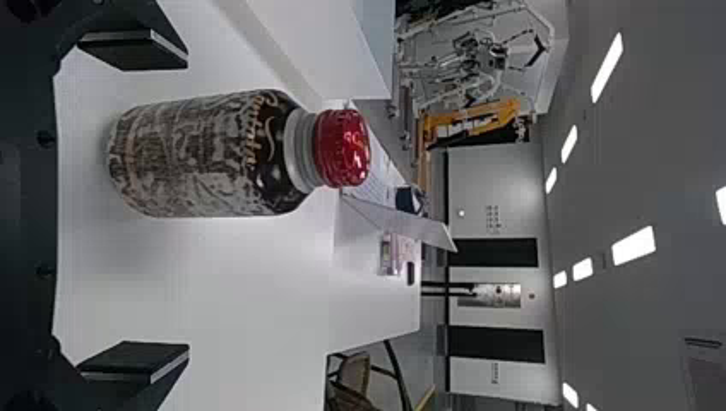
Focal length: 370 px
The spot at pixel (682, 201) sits 322.5 cm from the camera.
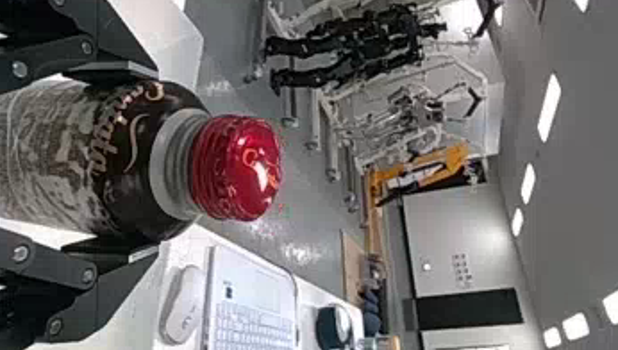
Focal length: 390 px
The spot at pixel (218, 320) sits 66.4 cm from the camera.
